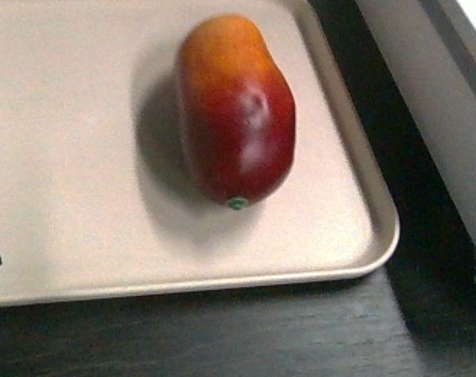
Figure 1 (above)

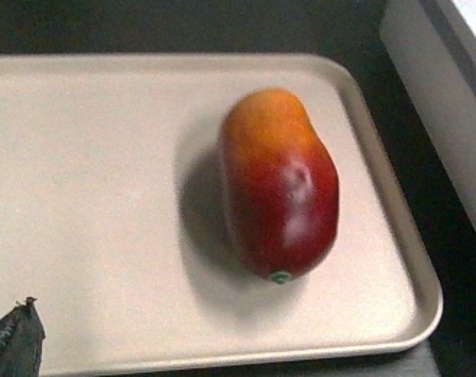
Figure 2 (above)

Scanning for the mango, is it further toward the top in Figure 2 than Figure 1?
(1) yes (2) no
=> 2
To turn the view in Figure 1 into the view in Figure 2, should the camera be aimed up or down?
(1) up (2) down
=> 1
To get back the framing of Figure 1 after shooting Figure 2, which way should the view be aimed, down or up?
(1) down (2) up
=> 1
